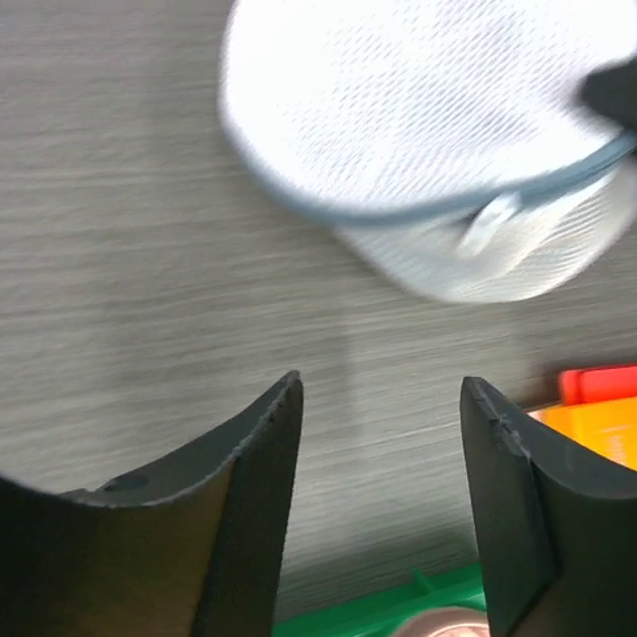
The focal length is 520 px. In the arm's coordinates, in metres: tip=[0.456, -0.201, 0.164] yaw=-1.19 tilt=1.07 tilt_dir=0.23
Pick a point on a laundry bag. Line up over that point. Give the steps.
Laundry bag: pixel (421, 126)
Where the gripper would land: (321, 397)
Error right in the picture ≈ 0.011 m
Error up in the picture ≈ 0.082 m
Picture right, in the arm's axes = (cos(yaw), sin(yaw)) = (cos(-1.19), sin(-1.19)) = (0.372, -0.928)
Picture up, in the arm's axes = (-sin(yaw), cos(yaw)) = (0.928, 0.372)
Move = error right × picture right + error up × picture up = 0.011 × (0.372, -0.928) + 0.082 × (0.928, 0.372) = (0.080, 0.020) m
Goal = tip + move = (0.456, -0.201) + (0.080, 0.020) = (0.536, -0.181) m
Distance to move = √(0.080² + 0.020²) = 0.082 m
Lined up before moving (within 0.02 m)? 0.082 ≥ 0.02, so no
